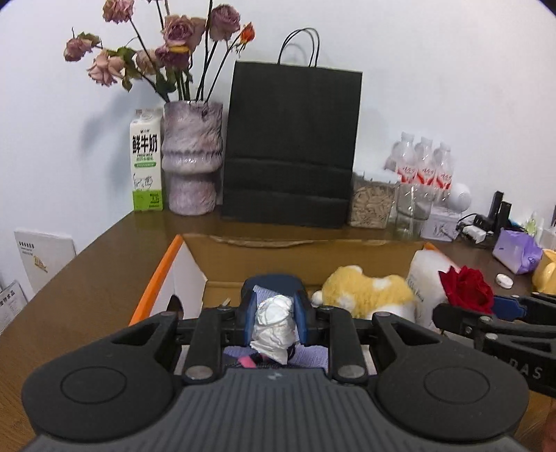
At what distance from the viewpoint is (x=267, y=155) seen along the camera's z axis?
499 mm

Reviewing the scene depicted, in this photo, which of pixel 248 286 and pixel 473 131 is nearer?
pixel 248 286

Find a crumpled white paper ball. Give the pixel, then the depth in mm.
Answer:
(274,322), 124 mm

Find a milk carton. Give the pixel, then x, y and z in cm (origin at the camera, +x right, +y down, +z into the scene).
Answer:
(147, 163), at (-28.8, -15.3, 51.6)

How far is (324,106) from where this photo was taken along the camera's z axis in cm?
45.7

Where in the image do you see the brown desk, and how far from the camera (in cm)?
(97, 278), 30.5 cm

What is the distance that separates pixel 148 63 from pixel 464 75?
2.684ft

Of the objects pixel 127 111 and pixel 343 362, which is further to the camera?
pixel 127 111

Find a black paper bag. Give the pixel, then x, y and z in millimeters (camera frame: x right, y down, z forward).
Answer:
(290, 146), at (28, -169, 491)

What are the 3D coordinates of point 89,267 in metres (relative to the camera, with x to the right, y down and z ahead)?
(-0.290, 0.054, 0.325)

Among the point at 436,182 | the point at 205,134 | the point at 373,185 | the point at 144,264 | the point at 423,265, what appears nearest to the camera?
the point at 423,265

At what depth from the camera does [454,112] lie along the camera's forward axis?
536mm

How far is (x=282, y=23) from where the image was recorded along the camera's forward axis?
1.541 feet

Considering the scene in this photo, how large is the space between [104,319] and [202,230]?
272 millimetres

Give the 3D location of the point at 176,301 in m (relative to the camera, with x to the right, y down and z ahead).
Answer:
(-0.094, 0.065, 0.226)

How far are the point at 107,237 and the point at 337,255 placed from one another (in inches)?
16.20

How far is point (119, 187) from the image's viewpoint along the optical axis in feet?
2.097

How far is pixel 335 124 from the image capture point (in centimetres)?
46.8

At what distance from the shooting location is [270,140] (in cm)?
48.8

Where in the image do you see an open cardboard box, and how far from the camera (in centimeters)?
[163,275], 22.0 centimeters

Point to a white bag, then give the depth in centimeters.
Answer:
[425, 275], 24.3 centimeters

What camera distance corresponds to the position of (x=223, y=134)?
0.538m

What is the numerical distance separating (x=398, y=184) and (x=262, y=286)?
1.310 feet
